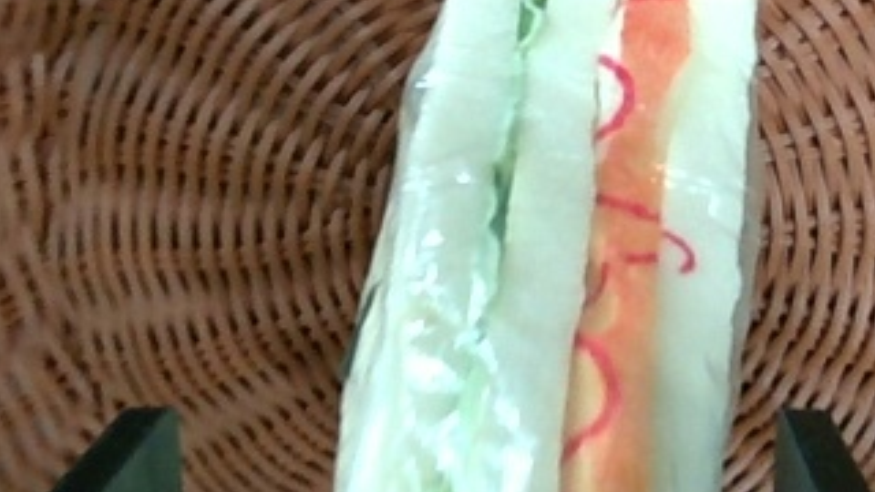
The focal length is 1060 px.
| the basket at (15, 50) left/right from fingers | Left 10.3 centimetres |
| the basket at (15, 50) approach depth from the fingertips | 6.8 centimetres |
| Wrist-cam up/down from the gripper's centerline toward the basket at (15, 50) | Up |
